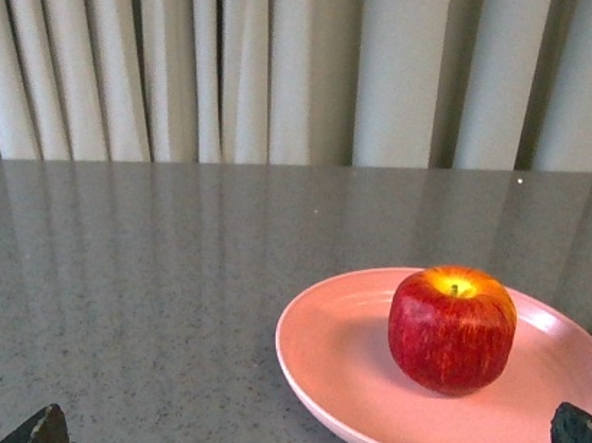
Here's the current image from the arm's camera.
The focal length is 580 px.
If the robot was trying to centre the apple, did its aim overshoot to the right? no
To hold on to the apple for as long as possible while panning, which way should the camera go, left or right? right
